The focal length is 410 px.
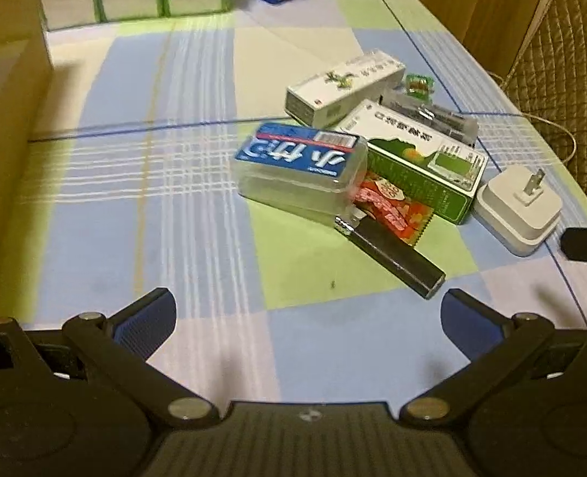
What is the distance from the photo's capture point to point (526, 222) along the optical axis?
25.9 cm

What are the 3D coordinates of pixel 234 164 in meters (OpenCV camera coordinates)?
(-0.040, -0.050, 0.271)

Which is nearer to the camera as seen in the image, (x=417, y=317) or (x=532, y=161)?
(x=417, y=317)

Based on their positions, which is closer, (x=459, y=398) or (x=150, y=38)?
(x=459, y=398)

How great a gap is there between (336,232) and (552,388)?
0.729 ft

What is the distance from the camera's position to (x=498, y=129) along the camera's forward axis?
1.206 feet

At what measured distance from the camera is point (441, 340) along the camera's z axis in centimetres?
23.4

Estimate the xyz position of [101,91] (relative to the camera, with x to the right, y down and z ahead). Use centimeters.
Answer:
(-19.0, -13.8, 34.8)

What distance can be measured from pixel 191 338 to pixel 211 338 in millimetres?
12

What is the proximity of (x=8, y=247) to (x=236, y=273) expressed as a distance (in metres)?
0.170

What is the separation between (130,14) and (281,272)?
1.301ft

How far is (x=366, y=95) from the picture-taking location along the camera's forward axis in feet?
1.150

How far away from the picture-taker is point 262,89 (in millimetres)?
367

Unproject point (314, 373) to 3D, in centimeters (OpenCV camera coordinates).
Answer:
(1.1, 7.5, 21.9)

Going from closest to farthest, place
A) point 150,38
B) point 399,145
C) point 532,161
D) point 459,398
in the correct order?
point 459,398
point 399,145
point 532,161
point 150,38

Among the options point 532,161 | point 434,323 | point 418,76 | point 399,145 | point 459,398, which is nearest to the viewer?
point 459,398

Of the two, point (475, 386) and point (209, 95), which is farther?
point (209, 95)

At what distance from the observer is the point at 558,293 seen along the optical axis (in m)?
0.257

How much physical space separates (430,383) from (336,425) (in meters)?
0.181

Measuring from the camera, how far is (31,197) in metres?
0.270

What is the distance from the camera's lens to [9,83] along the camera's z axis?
248 mm

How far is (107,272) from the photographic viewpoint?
243 millimetres

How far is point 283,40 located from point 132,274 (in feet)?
1.047
